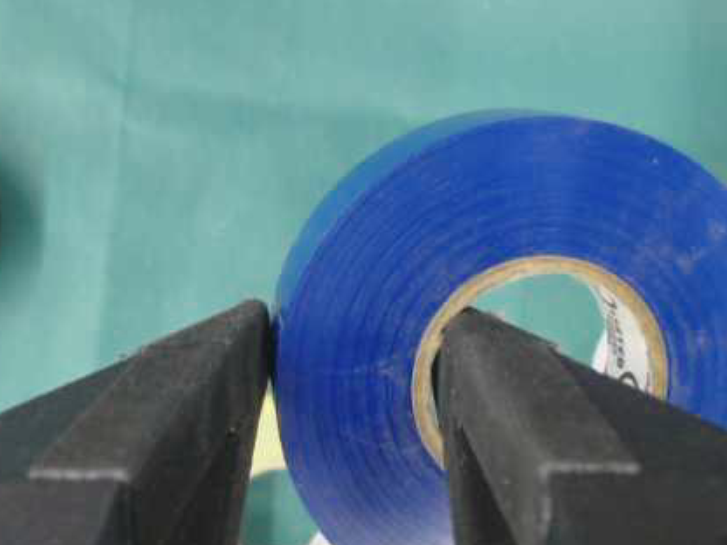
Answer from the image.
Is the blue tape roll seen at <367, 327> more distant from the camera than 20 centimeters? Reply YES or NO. NO
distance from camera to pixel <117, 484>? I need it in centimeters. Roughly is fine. 9 centimeters
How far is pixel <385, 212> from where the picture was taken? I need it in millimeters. 144 millimeters
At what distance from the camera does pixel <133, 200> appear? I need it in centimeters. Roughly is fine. 35 centimeters
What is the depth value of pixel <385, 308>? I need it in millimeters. 147 millimeters
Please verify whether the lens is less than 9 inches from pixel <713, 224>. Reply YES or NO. YES
